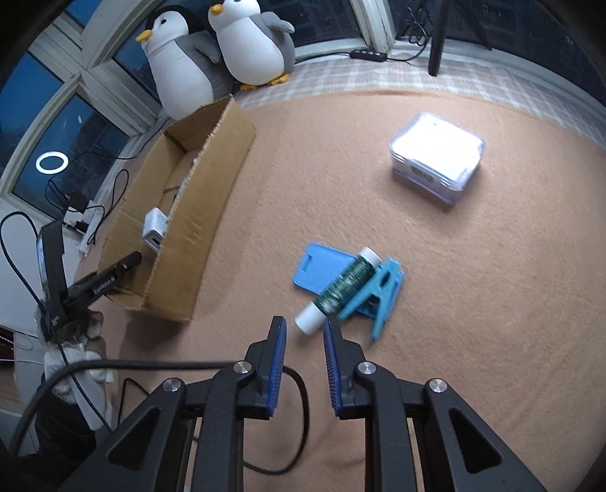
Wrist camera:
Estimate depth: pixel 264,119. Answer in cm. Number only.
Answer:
28.1
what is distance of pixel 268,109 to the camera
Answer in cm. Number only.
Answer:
29.0
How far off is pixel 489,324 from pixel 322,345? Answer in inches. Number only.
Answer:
4.9
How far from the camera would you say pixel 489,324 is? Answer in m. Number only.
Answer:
0.119
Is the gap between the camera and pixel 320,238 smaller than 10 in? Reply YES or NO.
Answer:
YES
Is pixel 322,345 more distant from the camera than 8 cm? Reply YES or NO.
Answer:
YES
